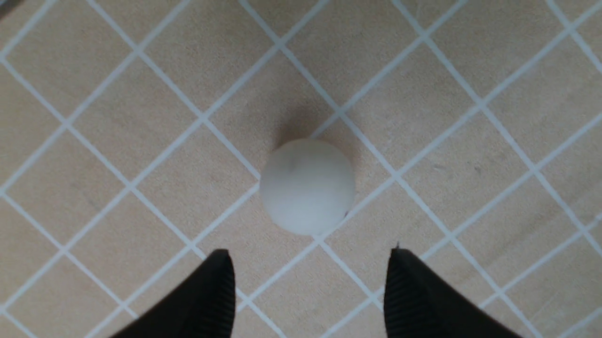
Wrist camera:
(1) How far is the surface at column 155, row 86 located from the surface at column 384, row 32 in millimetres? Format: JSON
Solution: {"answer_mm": 101}
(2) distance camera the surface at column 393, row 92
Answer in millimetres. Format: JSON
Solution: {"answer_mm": 184}
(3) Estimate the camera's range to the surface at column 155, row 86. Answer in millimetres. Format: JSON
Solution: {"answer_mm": 185}
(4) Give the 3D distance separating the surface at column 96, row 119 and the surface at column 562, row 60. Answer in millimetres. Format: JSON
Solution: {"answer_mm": 203}
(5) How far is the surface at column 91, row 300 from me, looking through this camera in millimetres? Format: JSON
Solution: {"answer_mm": 207}
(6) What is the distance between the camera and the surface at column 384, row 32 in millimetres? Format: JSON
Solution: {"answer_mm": 179}
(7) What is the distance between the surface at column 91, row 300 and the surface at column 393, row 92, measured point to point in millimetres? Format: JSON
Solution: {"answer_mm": 173}
